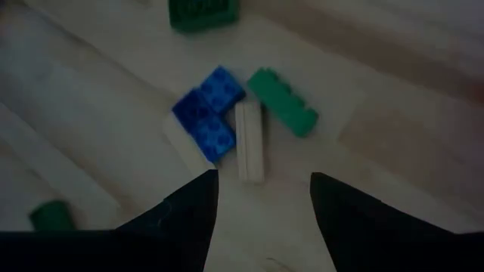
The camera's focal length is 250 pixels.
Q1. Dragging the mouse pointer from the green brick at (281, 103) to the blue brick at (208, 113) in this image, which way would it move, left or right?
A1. left

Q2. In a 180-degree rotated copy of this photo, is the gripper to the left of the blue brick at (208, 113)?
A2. yes

